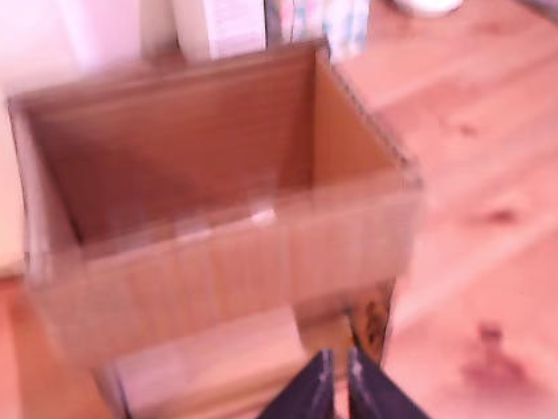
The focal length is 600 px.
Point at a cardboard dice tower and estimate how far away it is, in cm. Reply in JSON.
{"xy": [222, 207], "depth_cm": 35.2}
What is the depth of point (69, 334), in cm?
20.6
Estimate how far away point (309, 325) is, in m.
0.35
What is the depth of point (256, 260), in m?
0.22
